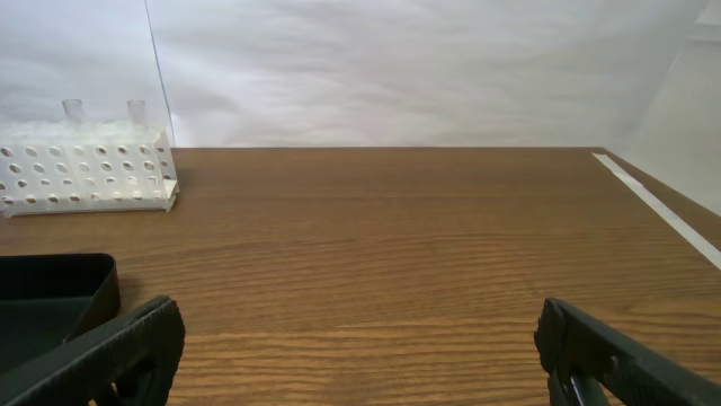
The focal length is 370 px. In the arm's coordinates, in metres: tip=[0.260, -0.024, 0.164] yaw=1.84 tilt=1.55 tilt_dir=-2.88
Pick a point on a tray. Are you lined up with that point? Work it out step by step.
Tray: pixel (59, 288)
Spot straight below the gripper: below the image
Error right in the image ~ -0.256 m
Error up in the image ~ 0.166 m
Image right, in the arm's axes = (cos(yaw), sin(yaw)) = (cos(1.84), sin(1.84)) = (-0.266, 0.964)
Image up, in the arm's axes = (-sin(yaw), cos(yaw)) = (-0.964, -0.266)
Move = error right * image right + error up * image up = -0.256 * (-0.266, 0.964) + 0.166 * (-0.964, -0.266) = (-0.092, -0.291) m
New position = tip + move = (0.260, -0.024) + (-0.092, -0.291) = (0.168, -0.315) m
Length of the move = sqrt((-0.092)**2 + (-0.291)**2) = 0.305 m
Lined up (within 0.02 m)? 0.305 >= 0.02, so no
